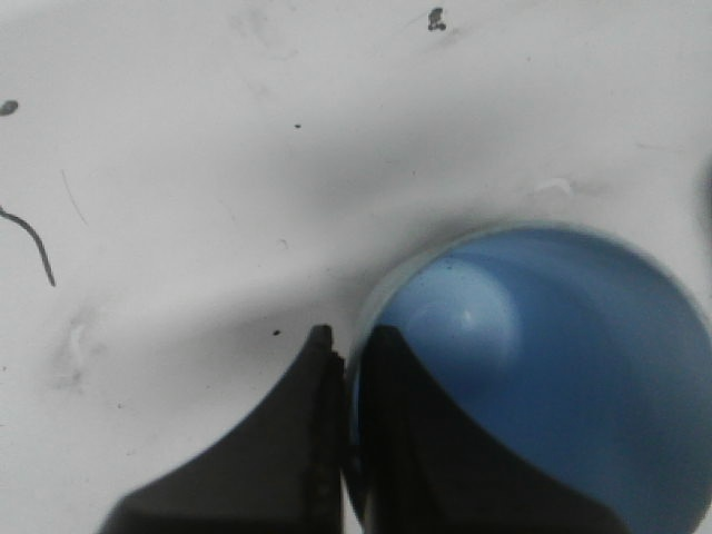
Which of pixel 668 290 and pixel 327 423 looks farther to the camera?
pixel 668 290

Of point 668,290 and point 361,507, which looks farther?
point 668,290

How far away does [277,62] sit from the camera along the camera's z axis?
0.182m

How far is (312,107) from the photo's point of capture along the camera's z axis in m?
0.183

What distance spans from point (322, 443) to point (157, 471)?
0.138 metres

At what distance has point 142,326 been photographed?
0.185 m

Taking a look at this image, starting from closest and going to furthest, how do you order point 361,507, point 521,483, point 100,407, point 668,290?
point 521,483 < point 361,507 < point 668,290 < point 100,407

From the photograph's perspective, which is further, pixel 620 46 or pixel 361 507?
pixel 620 46

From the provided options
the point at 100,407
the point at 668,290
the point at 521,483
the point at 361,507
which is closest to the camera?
the point at 521,483

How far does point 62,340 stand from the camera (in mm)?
186

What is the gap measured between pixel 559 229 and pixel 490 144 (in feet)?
0.117

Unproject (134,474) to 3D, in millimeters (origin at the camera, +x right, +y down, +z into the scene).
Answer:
(-75, 79, 186)

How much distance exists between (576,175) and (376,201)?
6.7cm

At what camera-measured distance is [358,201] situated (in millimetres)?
183

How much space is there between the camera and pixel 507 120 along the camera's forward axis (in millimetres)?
181

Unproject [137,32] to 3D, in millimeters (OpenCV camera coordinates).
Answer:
(-73, -70, 183)

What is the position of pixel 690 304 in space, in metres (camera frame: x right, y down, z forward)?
(0.099, 0.018, 0.164)

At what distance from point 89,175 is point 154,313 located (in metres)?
0.051

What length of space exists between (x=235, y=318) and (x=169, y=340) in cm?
2.3

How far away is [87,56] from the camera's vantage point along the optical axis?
18.4cm

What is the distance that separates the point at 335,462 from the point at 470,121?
135 millimetres

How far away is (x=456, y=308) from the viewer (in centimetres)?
17.9

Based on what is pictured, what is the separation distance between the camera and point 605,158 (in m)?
0.181
